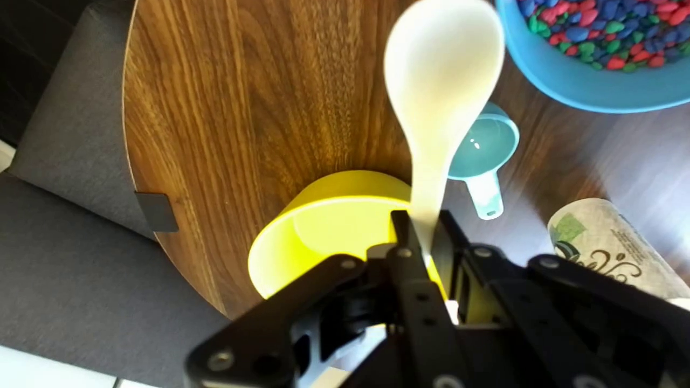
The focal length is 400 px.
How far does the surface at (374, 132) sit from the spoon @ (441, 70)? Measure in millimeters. 171 mm.
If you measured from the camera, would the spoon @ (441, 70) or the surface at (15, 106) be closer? The spoon @ (441, 70).
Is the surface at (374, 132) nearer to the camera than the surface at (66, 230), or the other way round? The surface at (374, 132).
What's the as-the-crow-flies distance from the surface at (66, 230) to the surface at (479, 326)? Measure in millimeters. 1521 mm.
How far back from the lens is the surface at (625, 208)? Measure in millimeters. 367 mm.
